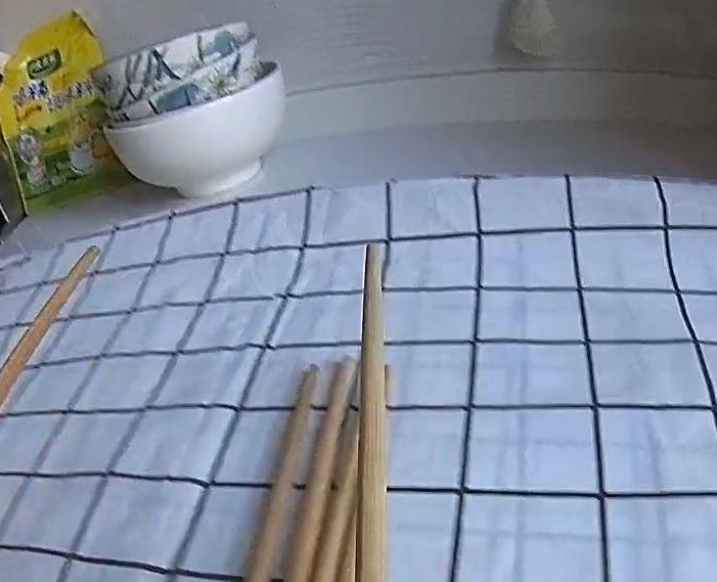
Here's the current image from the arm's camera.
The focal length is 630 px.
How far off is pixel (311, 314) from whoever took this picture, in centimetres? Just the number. 29.9
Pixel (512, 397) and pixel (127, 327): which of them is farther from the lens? pixel (127, 327)
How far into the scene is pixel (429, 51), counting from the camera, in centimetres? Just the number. 47.7
